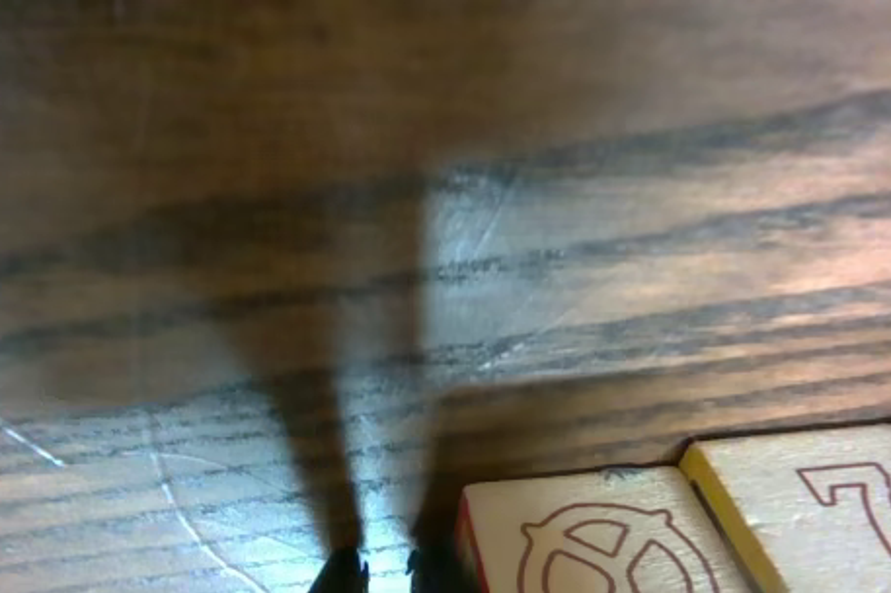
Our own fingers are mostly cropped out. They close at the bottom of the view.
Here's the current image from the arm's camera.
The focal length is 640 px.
how far left right up down to get on the pretzel-marked block near (595, 549)
(Unit: millimeters) Answer in a sentence. Answer: Relative to where the gripper currently aims, the pretzel-marked block near (595, 549) lies 27 mm right and 17 mm up.
